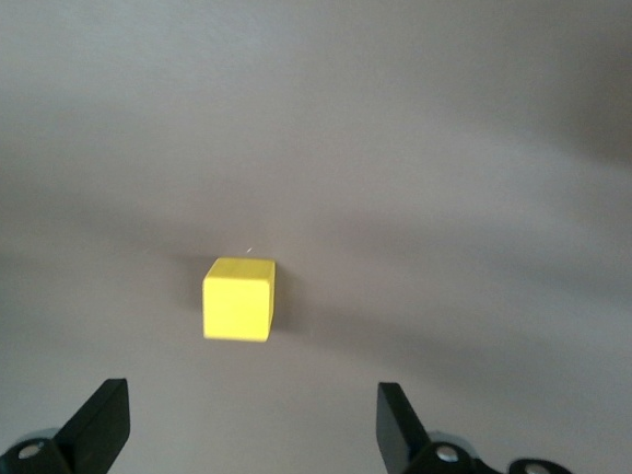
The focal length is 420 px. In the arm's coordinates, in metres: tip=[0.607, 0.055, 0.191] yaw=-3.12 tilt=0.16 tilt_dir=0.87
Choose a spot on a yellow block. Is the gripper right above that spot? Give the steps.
Yellow block: at (240, 285)
Where the gripper would land: (294, 254)
Error right in the image ~ -0.036 m
Error up in the image ~ -0.009 m
Image right, in the arm's axes = (cos(yaw), sin(yaw)) = (cos(-3.12), sin(-3.12)) = (-1.000, -0.022)
Image up, in the arm's axes = (-sin(yaw), cos(yaw)) = (0.022, -1.000)
Move = error right * image right + error up * image up = -0.036 * (-1.000, -0.022) + (-0.009) * (0.022, -1.000) = (0.036, 0.010) m
Target = tip + move = (0.607, 0.055) + (0.036, 0.010) = (0.643, 0.065) m
Distance to move = sqrt(0.036**2 + 0.010**2) = 0.037 m
Lined up (within 0.02 m)? 0.037 >= 0.02, so no
